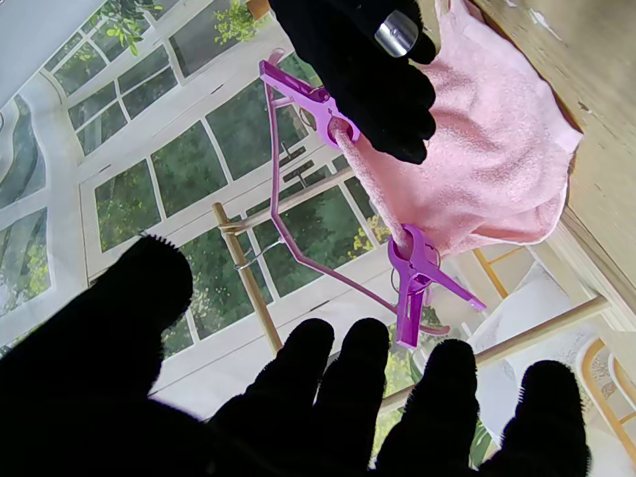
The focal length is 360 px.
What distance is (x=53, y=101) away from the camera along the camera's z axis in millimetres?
1008

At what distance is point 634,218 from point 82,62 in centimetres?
129.3

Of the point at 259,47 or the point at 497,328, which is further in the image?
the point at 259,47

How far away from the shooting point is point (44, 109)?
3.305ft

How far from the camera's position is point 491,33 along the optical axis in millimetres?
289

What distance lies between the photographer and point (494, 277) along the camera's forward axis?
2.124ft

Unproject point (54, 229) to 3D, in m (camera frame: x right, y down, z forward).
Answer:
(-0.674, -0.023, 0.869)

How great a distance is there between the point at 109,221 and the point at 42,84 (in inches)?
22.90

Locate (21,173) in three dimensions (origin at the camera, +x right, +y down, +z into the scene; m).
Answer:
(-0.843, -0.186, 0.956)

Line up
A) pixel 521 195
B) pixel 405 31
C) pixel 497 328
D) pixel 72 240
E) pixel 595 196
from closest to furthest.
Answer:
pixel 405 31 → pixel 595 196 → pixel 521 195 → pixel 497 328 → pixel 72 240

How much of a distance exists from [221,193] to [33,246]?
1.736ft

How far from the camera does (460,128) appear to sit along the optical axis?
1.371ft

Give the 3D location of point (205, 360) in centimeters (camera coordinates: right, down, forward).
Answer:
(-22.1, 24.0, 69.2)

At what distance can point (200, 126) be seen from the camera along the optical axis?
0.854 metres

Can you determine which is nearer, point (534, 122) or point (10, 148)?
point (534, 122)

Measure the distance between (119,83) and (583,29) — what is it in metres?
1.066

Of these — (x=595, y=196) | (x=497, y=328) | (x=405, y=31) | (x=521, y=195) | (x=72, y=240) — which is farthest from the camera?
(x=72, y=240)

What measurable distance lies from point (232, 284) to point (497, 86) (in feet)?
1.854

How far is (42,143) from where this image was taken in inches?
38.25

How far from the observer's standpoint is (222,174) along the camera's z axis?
2.641ft

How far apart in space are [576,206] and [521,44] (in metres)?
0.142

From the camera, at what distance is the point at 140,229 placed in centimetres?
82.0
